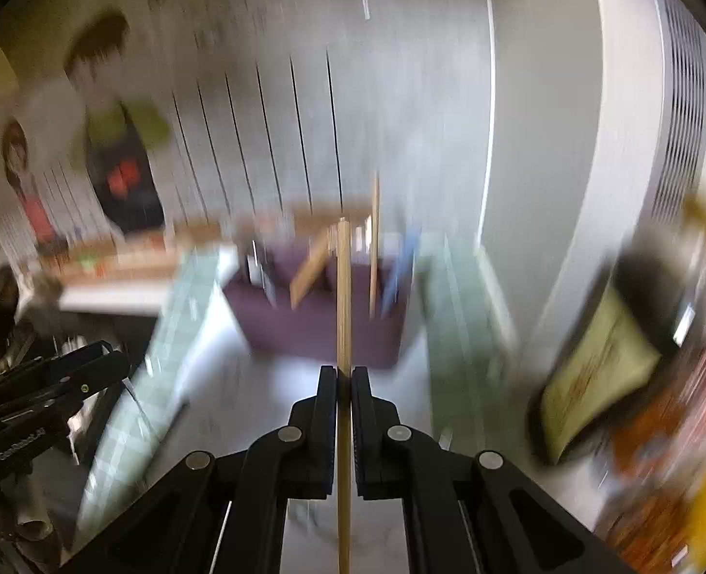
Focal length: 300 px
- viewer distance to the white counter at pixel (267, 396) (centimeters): 30.4
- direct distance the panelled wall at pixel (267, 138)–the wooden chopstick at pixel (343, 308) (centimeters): 29.0
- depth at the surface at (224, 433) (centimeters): 26.8
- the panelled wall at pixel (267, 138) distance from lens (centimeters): 32.0
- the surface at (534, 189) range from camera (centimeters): 21.6
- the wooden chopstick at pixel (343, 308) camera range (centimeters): 12.4
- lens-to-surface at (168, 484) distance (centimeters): 4.8
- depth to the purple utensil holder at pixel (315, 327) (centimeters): 27.5
